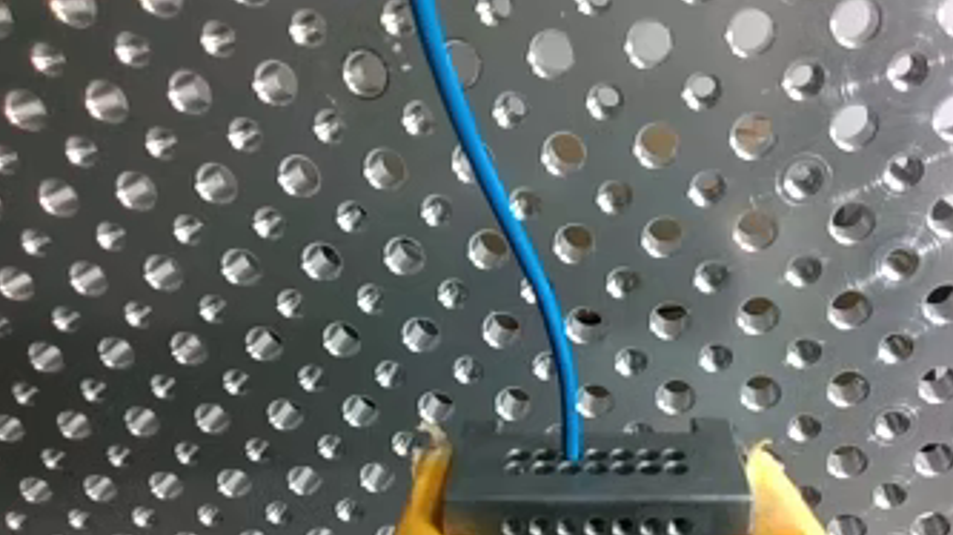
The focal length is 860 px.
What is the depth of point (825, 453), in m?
0.211
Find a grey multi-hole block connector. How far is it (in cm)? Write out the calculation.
Location: (633, 507)
Edges: (444, 498), (747, 494)
Span in the image = √((747 − 444)² + (498 − 494)²) = 303 px
Physical span ≈ 4.1 cm
Depth = focal length × physical span / span in the image = 860 × 4.1 / 303 = 11.6 cm
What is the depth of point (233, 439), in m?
0.228
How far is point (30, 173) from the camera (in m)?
0.201
